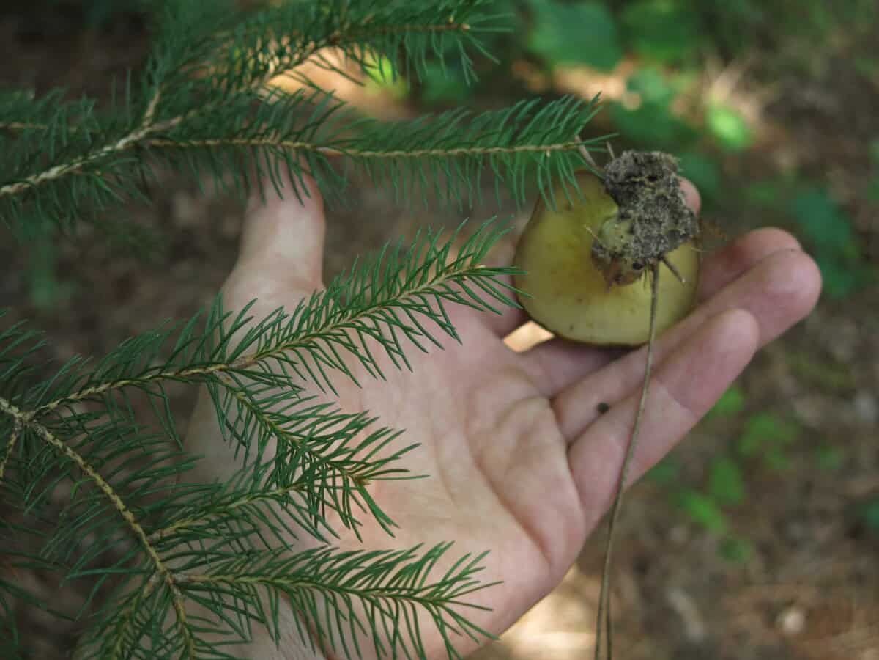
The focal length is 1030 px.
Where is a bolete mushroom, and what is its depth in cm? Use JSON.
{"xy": [581, 280], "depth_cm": 26.1}
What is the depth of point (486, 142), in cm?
21.8
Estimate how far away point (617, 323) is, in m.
0.264
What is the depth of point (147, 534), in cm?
18.9
